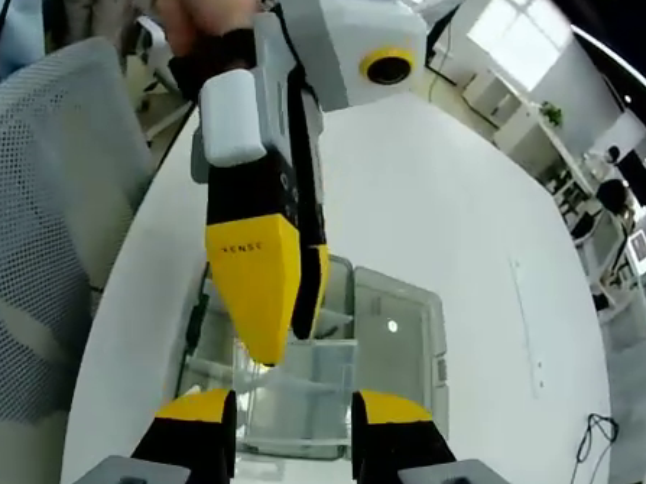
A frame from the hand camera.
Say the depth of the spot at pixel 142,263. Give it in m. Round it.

0.23 m

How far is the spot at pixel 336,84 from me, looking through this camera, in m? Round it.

0.14 m

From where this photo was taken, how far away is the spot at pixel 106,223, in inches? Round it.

9 in

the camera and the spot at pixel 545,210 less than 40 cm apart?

no

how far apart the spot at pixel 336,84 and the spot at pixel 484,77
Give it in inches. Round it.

193 in

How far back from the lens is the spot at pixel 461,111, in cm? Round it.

351 cm

